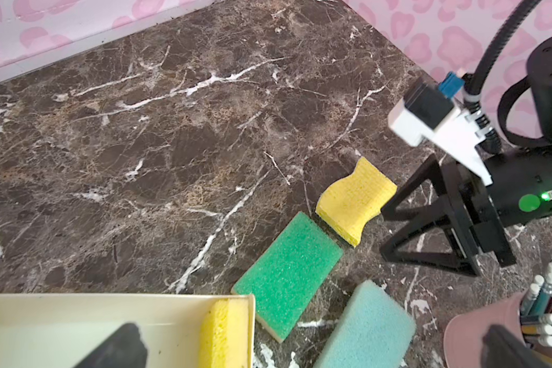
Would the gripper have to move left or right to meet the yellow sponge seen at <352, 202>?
Right, judging by the image.

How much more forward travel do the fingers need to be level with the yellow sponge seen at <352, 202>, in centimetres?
30.0 centimetres or so.

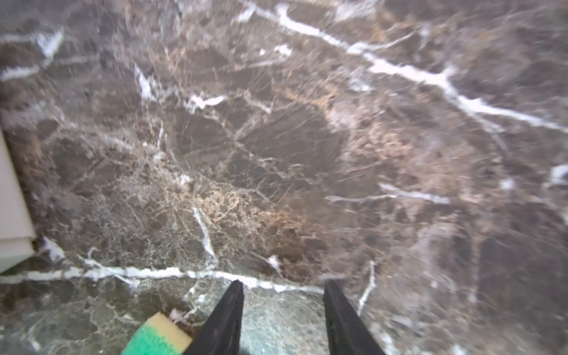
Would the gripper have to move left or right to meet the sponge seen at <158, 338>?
Left, judging by the image.

